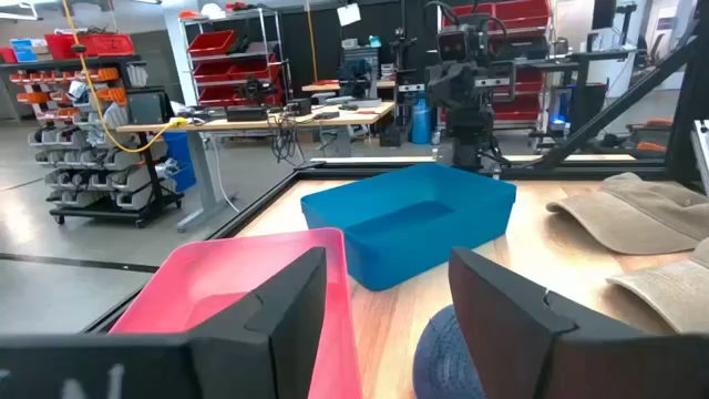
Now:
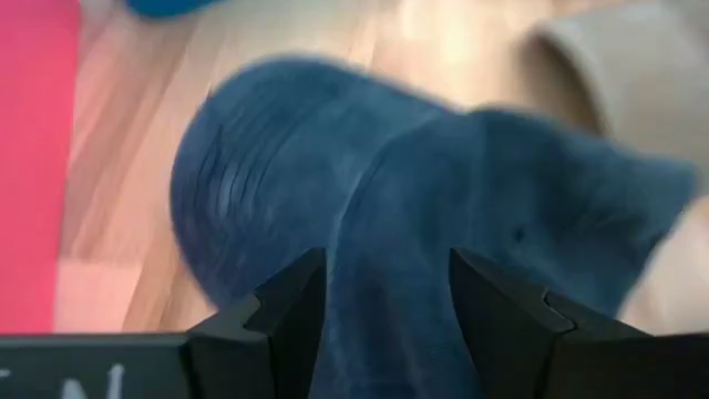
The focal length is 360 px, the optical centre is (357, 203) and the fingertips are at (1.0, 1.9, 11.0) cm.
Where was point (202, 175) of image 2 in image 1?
[432, 359]
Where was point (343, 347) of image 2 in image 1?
out of view
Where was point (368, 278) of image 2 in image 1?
out of view
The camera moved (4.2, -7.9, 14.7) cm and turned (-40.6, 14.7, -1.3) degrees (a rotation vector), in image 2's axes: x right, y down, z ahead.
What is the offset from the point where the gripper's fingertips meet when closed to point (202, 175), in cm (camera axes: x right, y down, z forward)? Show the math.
In image 1: (432, 359)
Lens distortion: small
With the camera's turn undone = (432, 359) rotated by (40.6, -14.7, 1.3) degrees = (333, 90)
Parallax in x = 333 - 202 = 131 px
Pixels from centre = 333 - 357 = -24 px
Depth = (focal length * move right - pixels from centre * move ahead) / parallax = (360 * 4.2 - (-24) * 14.7) / 131 = (1512 - (-352.8)) / 131 = 1864.8 / 131 = 14.2 cm
Right of the camera = (x - centre x) * depth / focal length = (202 - 357) * 14.2 / 360 = -6.1 cm
Down from the camera = (y - centre y) * depth / focal length = (175 - 203) * 14.2 / 360 = -1.1 cm
Offset = (right, down, depth) - fingertips = (-6.1, -1.1, 14.2) - (1.0, 1.9, 11.0) = (-7.1, -3.0, 3.2) cm
Is that point where the fingertips would close? no
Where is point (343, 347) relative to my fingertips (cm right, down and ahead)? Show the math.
In image 1: out of view, so can't triangulate
Estimated depth ≈ 12.6 cm
Right of the camera = (x - centre x) * depth / focal length = (343 - 357) * 12.6 / 360 = -0.5 cm
Down from the camera = (y - centre y) * depth / focal length = (347 - 203) * 12.6 / 360 = 5.0 cm
Offset = (right, down, depth) - fingertips = (-0.5, 5.0, 12.6) - (1.0, 1.9, 11.0) = (-1.5, 3.1, 1.6) cm
Is that point where the fingertips would close? no
